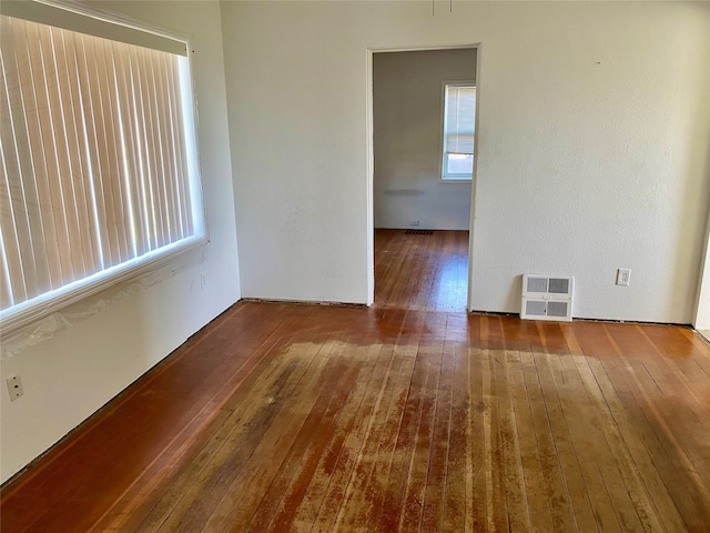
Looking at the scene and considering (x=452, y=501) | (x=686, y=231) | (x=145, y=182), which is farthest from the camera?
(x=686, y=231)

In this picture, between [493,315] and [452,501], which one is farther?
[493,315]

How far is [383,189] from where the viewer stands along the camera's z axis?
286 inches

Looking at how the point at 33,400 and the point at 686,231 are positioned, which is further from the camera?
the point at 686,231

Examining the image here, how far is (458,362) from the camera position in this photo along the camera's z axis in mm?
3111

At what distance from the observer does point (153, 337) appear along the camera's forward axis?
3053 millimetres

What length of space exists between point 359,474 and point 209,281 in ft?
6.86

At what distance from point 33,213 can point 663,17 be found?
12.1 feet

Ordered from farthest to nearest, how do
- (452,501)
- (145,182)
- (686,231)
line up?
(686,231) → (145,182) → (452,501)

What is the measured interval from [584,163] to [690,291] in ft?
3.86

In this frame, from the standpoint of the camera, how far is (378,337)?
11.6 ft

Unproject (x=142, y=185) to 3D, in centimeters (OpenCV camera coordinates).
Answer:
(-121, -46, 289)

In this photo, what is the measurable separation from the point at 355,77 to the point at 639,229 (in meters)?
2.26

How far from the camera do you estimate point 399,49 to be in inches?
141

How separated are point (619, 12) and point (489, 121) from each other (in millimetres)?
999

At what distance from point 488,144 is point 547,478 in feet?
7.56

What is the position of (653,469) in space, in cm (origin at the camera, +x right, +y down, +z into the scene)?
(124, 84, 210)

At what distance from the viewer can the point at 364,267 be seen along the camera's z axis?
13.3ft

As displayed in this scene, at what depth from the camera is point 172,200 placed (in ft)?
10.5

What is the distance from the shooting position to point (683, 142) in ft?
10.9

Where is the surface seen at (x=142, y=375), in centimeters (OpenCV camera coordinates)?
(-123, 64, 295)

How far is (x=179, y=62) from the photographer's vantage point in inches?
127

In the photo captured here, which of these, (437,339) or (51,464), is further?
(437,339)
